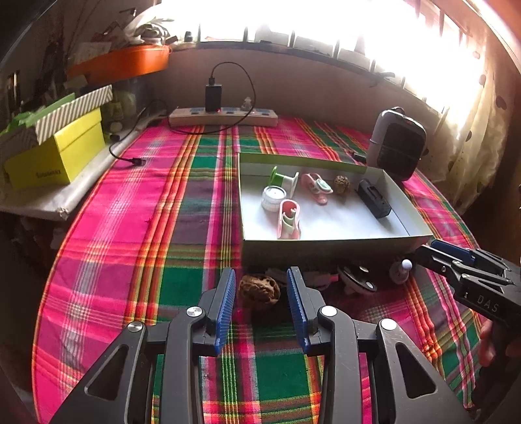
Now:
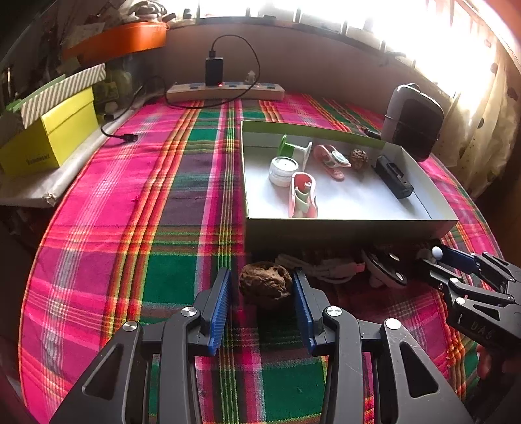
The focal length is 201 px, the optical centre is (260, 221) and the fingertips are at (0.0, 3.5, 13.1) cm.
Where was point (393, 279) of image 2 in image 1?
[363, 288]
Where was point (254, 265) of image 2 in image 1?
[251, 275]
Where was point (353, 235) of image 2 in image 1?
[331, 252]
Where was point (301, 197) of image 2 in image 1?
[288, 222]
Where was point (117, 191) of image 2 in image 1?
[131, 212]
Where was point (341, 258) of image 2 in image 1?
[319, 271]
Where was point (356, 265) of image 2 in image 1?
[330, 276]
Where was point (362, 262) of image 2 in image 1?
[336, 273]
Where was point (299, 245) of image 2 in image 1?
[285, 261]
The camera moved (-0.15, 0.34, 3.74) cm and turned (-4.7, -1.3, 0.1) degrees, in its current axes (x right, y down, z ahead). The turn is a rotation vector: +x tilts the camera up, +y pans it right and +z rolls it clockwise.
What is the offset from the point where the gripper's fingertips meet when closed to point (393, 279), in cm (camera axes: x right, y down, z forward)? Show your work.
Same point in image 1: (363, 288)
Lens distortion: too large to triangulate
Depth ≈ 11.1 cm
Right of the camera ≈ 9.0 cm
Down from the camera ≈ 3.9 cm
Offset = (right, down, depth) - fingertips = (9.0, 3.9, 11.1) - (0.0, 3.5, 13.1) = (9.0, 0.4, -2.0) cm
If I closed now, would that point be between the fingertips? no
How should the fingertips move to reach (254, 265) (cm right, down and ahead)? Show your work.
Same point in image 1: (251, 275)
Lens distortion: small
Without the rotation = (251, 275) rotated by (4.7, 1.3, -0.1) degrees = (256, 258)
Disparity in y = 258 - 265 = -7 px, too small to triangulate
Depth ≈ 11.4 cm
Right of the camera = (x - centre x) × depth / focal length = (254 - 260) × 11.4 / 201 = -0.3 cm
Down from the camera = (y - centre y) × depth / focal length = (265 - 221) × 11.4 / 201 = 2.5 cm
Offset = (right, down, depth) - fingertips = (-0.3, 2.5, 11.4) - (0.0, 3.5, 13.1) = (-0.3, -1.0, -1.7) cm
If I closed now, would that point be between the fingertips? maybe
